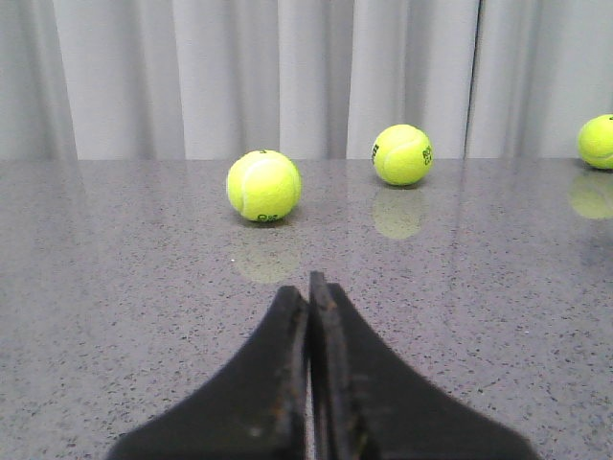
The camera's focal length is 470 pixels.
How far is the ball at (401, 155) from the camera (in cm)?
53.3
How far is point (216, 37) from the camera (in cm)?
63.8
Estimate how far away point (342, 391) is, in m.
0.08
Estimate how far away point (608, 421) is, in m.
0.21
